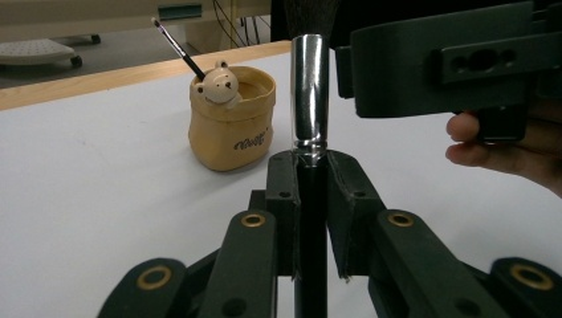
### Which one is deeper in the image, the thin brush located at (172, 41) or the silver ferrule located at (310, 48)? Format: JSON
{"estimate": "thin brush"}

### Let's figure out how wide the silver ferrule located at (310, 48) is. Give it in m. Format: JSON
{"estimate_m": 0.011}

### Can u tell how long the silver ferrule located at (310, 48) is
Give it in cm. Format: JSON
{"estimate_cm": 4.0}

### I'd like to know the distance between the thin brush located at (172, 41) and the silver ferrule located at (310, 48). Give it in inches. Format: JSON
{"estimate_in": 7.9}

